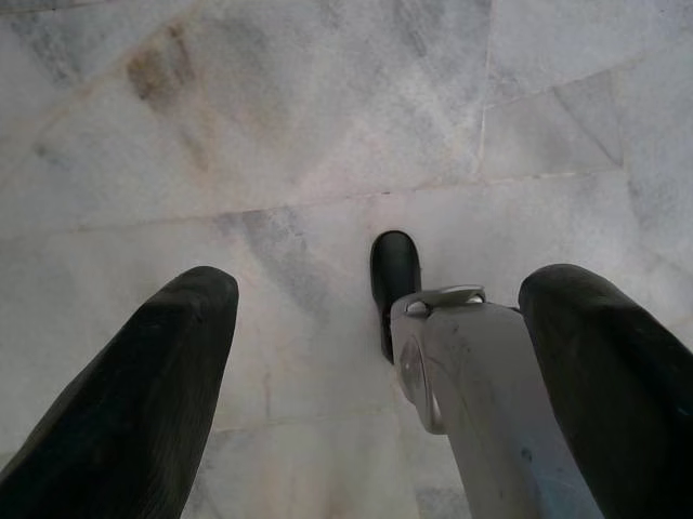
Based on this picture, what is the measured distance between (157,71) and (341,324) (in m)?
0.437

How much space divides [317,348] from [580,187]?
0.439 m

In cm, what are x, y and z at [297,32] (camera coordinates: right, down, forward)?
(-7.1, -31.1, 60.4)

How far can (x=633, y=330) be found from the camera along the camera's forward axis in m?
0.069

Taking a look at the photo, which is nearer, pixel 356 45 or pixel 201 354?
pixel 201 354

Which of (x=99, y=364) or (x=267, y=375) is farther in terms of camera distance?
(x=267, y=375)

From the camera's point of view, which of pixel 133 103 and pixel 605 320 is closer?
pixel 605 320

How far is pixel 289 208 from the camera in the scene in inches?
24.35

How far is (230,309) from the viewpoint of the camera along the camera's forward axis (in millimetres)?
95

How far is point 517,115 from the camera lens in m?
0.612

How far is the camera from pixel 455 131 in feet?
2.009

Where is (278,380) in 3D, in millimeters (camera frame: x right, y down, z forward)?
(-102, 177, 643)

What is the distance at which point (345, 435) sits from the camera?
2.134 feet

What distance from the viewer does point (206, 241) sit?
0.623 meters

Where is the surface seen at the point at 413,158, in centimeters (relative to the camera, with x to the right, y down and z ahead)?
(8.9, -14.1, 61.4)

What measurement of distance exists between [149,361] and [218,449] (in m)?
0.675

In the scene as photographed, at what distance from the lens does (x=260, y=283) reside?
0.628m

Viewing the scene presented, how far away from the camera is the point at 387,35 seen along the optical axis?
60.4 cm

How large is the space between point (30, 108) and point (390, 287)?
561mm

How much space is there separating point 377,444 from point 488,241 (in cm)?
33.9
